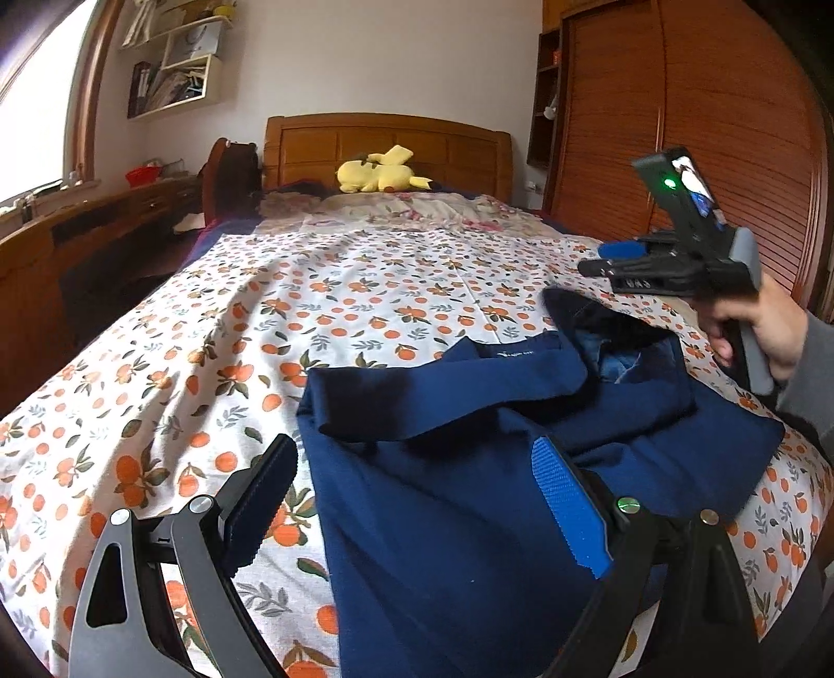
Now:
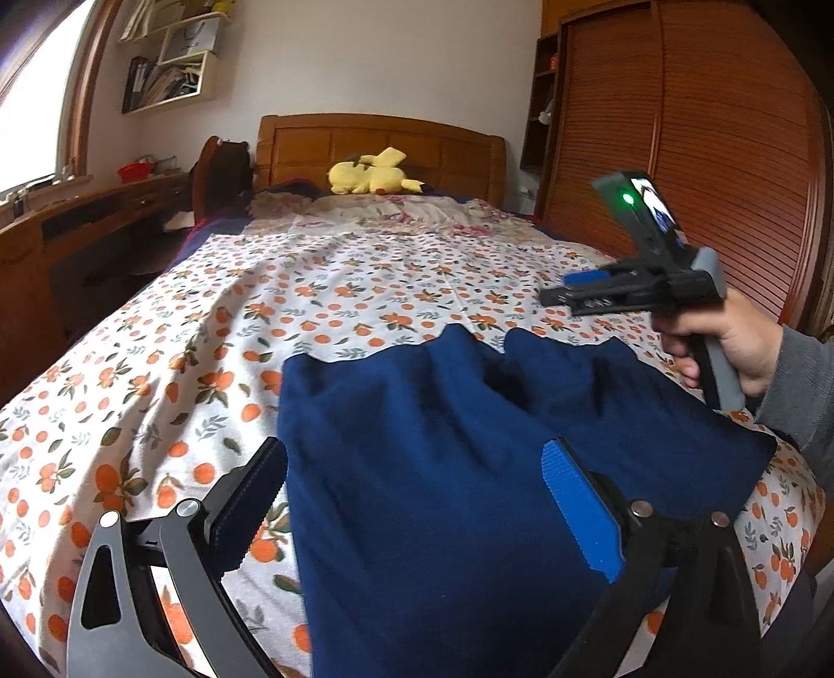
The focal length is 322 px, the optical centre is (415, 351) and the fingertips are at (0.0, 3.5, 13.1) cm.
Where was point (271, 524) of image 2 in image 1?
[294, 510]
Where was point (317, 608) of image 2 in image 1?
[342, 586]
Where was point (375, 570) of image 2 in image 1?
[398, 550]
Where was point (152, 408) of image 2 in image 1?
[173, 400]
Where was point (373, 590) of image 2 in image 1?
[397, 569]
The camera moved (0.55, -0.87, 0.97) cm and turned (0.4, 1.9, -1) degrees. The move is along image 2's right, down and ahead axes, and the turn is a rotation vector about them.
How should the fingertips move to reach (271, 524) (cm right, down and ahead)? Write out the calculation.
Match in image 1: (294, 510)
Lens distortion: too large to triangulate
Depth by eye ≈ 18.9 cm
Right of the camera ≈ -10.3 cm
Down from the camera ≈ 12.4 cm
From the fingertips = (right, down, depth) - fingertips = (-10.3, 12.4, 18.9) - (0.0, 3.5, 13.1) = (-10.3, 8.9, 5.8) cm
Would the fingertips close on that exact spot? no
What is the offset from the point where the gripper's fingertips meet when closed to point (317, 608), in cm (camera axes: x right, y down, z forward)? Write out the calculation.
Match in image 1: (342, 586)
Lens distortion: too large to triangulate
Depth by eye ≈ 11.3 cm
Right of the camera ≈ -4.8 cm
Down from the camera ≈ 12.5 cm
From the fingertips = (right, down, depth) - fingertips = (-4.8, 12.5, 11.3) - (0.0, 3.5, 13.1) = (-4.8, 9.0, -1.8) cm
Would the fingertips close on that exact spot? no
